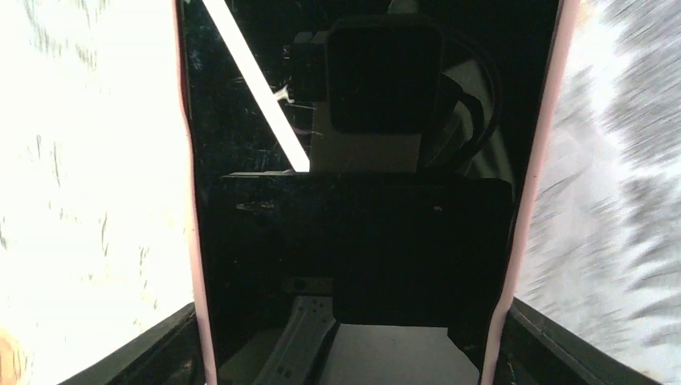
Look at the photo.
- Give me the depth of point <477, 45>. [centimetres] Just the number.
= 6.6
- Point <450, 35> is how far from point <269, 46>? [centimetres] Just the number.
= 3.5
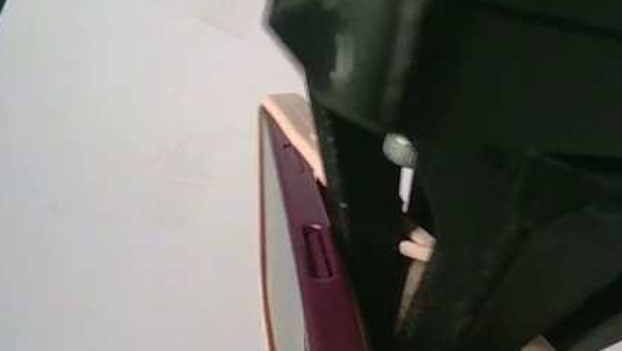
- Give me the depth of point <38, 197>. [centimetres] Just the number.
= 62.1
- Point <596, 324> is how far from point <150, 278>? [centimetres] Just the number.
= 51.8
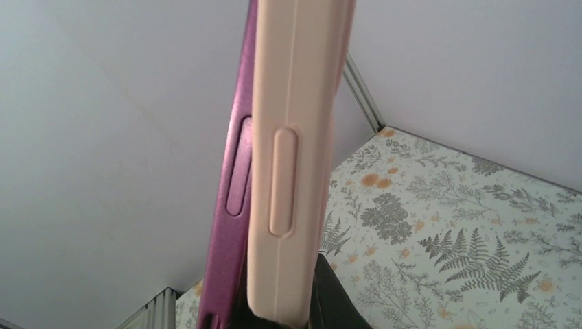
- Give me the depth of point <465, 30>. [centimetres] Just the number.
= 38.3
- Point <444, 99> is how far from point <465, 30>? [centimetres] Just the number.
= 15.3
